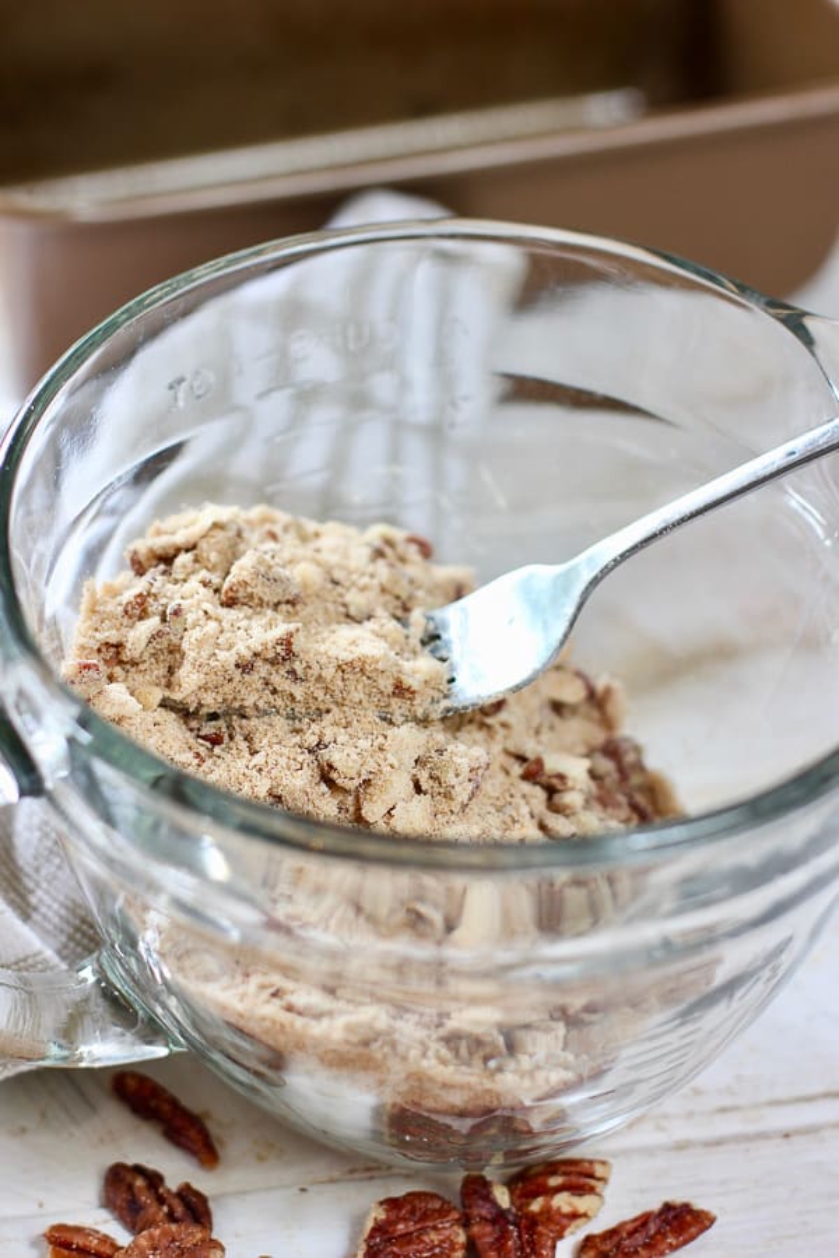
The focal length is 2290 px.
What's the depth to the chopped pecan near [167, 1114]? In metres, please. 0.516
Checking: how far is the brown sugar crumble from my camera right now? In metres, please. 0.500
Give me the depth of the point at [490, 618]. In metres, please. 0.533
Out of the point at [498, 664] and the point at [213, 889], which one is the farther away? point at [498, 664]
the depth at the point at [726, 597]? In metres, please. 0.612
